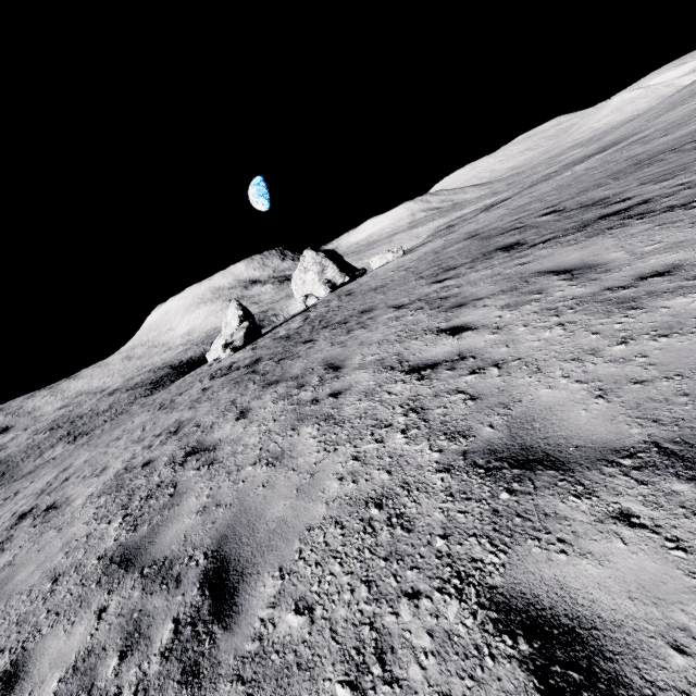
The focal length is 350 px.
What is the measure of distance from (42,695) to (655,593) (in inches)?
156

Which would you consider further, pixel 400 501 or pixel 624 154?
pixel 624 154

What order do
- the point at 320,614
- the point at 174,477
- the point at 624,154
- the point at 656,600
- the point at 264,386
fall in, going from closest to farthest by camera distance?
1. the point at 656,600
2. the point at 320,614
3. the point at 174,477
4. the point at 264,386
5. the point at 624,154

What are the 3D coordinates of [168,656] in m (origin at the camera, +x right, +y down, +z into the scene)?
(-1.21, 2.08, 2.35)

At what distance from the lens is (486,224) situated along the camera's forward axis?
51.9ft

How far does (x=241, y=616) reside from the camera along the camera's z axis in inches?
93.4

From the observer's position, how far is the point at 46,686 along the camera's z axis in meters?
2.60

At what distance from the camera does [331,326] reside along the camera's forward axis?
10.8 meters

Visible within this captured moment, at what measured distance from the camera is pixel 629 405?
2422 mm

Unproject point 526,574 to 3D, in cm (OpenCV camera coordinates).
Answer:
(91, 115, 177)

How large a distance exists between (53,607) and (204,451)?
2.42 meters

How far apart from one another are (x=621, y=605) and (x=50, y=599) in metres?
5.10

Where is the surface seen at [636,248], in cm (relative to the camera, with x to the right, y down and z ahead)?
(396, -136, 477)

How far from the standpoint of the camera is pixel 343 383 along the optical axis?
215 inches

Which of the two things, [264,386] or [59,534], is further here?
[264,386]

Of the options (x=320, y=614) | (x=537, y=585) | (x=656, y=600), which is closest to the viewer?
(x=656, y=600)

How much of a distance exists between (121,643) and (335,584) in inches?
72.5

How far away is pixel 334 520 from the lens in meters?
2.79

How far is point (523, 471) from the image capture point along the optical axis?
234 centimetres

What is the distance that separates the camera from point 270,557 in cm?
276

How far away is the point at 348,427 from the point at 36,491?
11163 mm

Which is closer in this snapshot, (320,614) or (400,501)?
(320,614)

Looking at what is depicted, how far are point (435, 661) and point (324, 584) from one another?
88 centimetres
